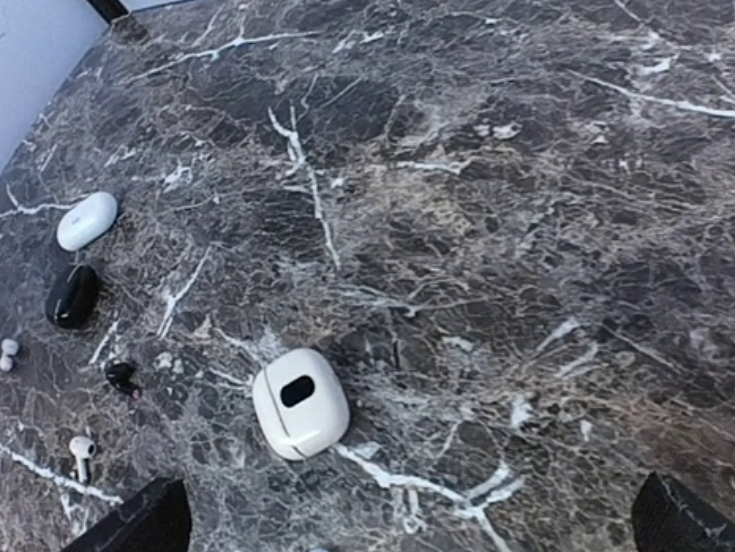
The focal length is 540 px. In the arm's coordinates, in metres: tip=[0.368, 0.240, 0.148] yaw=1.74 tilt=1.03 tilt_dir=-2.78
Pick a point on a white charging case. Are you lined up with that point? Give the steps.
White charging case: pixel (301, 402)
Spot straight below the gripper: (516, 529)
Error right in the picture ≈ -0.094 m
Error up in the picture ≈ 0.061 m
Picture right, in the arm's axes = (cos(yaw), sin(yaw)) = (cos(1.74), sin(1.74)) = (-0.168, 0.986)
Picture up, in the arm's axes = (-sin(yaw), cos(yaw)) = (-0.986, -0.168)
Move = error right * picture right + error up * picture up = -0.094 * (-0.168, 0.986) + 0.061 * (-0.986, -0.168) = (-0.044, -0.103) m
New position = tip + move = (0.368, 0.240) + (-0.044, -0.103) = (0.324, 0.137) m
Distance to move = sqrt((-0.044)^2 + (-0.103)^2) = 0.112 m
Lined up (within 0.02 m)? 0.112 >= 0.02, so no
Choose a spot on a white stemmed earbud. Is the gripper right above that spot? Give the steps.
White stemmed earbud: pixel (82, 446)
Spot straight below the gripper: (516, 529)
Error right in the picture ≈ -0.271 m
Error up in the picture ≈ 0.038 m
Picture right, in the arm's axes = (cos(yaw), sin(yaw)) = (cos(1.74), sin(1.74)) = (-0.168, 0.986)
Picture up, in the arm's axes = (-sin(yaw), cos(yaw)) = (-0.986, -0.168)
Move = error right * picture right + error up * picture up = -0.271 * (-0.168, 0.986) + 0.038 * (-0.986, -0.168) = (0.008, -0.274) m
New position = tip + move = (0.368, 0.240) + (0.008, -0.274) = (0.376, -0.034) m
Distance to move = sqrt(0.008^2 + (-0.274)^2) = 0.274 m
Lined up (within 0.02 m)? 0.274 >= 0.02, so no
